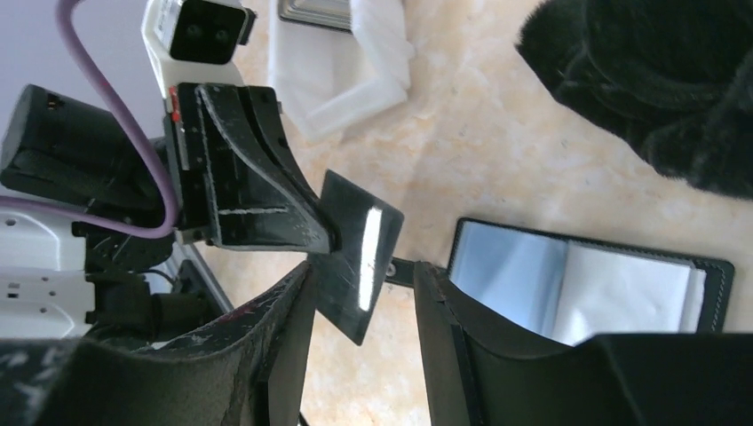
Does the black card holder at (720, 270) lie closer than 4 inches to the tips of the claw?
no
